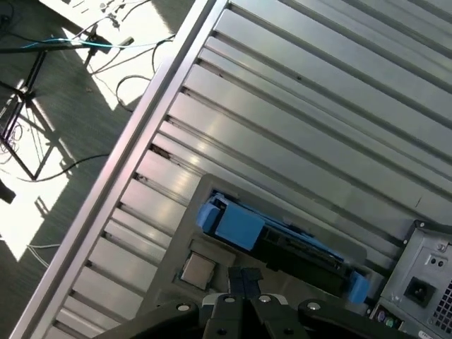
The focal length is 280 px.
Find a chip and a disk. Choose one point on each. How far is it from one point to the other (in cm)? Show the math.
Chip: at (199, 268), depth ≈ 31.8 cm
Disk: at (300, 253), depth ≈ 18.3 cm
Difference in the image plane ≈ 9.6 cm
Depth difference = 31.8 − 18.3 = 13.5 cm
Straight-line distance = √(difference in the image plane² + depth difference²) = √(9.6² + 13.5²) = 16.6 cm
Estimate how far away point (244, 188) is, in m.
0.34
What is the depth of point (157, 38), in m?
1.20
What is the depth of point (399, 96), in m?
0.35
